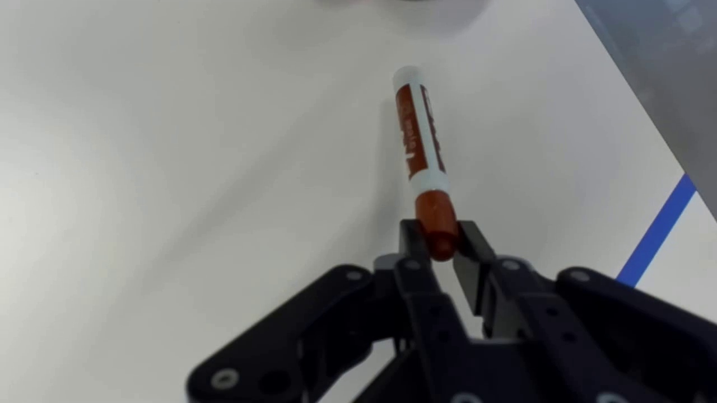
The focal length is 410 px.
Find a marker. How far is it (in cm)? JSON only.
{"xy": [427, 168], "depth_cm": 18.8}
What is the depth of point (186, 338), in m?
0.227
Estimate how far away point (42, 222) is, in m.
0.202
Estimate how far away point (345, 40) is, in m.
0.257
